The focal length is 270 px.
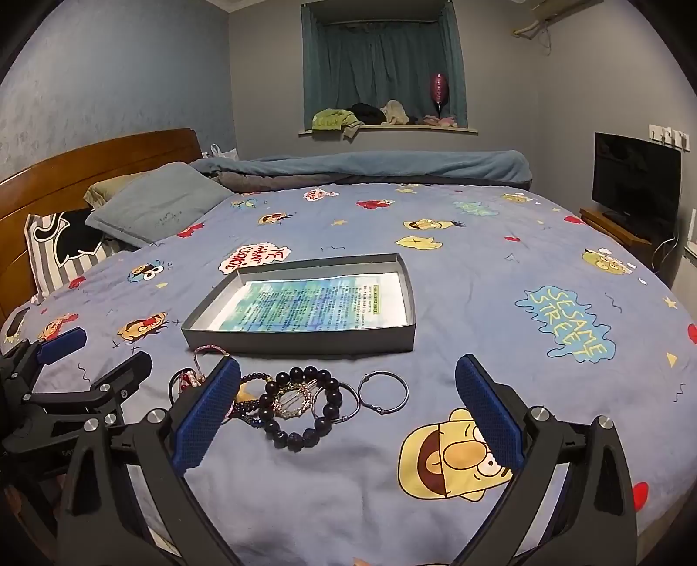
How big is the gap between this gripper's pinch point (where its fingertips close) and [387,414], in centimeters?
11.9

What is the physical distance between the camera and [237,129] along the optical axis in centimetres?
214.6

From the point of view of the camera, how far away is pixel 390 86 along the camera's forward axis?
7.424 feet

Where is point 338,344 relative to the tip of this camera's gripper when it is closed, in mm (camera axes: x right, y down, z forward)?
(-8, 26, 149)

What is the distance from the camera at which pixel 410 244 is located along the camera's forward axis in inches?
21.48

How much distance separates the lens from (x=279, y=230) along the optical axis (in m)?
0.72

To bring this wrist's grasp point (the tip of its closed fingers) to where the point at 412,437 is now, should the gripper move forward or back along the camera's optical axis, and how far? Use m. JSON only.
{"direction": "forward", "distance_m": 0.062}

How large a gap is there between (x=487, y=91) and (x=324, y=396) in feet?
8.62

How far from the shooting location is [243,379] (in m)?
0.27

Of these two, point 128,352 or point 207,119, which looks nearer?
point 128,352

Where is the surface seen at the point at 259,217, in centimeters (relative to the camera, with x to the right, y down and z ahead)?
(-29.3, -23.1, 86.6)

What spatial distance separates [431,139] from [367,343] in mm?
2333

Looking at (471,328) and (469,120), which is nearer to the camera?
(471,328)

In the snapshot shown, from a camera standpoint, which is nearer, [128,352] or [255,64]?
[128,352]

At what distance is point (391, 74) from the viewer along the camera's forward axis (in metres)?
2.18

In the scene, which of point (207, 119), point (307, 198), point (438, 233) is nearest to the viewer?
point (438, 233)

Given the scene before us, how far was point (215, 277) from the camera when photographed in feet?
1.64

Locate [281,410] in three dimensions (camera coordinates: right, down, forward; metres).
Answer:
(-0.061, 0.120, 0.231)

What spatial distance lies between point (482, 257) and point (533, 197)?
0.74 metres

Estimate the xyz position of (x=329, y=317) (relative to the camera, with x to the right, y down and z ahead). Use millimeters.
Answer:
(-21, 43, 356)

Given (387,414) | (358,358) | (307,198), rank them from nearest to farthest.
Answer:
1. (387,414)
2. (358,358)
3. (307,198)

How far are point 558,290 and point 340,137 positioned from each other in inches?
89.71

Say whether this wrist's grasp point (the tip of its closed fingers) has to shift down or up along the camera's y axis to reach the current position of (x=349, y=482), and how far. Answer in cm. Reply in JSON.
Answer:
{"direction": "down", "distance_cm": 11.9}

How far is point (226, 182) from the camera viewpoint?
4.202 feet

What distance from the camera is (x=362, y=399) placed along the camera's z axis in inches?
9.08

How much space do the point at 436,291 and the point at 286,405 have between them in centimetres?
26.2

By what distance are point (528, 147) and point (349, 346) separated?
265.2 centimetres
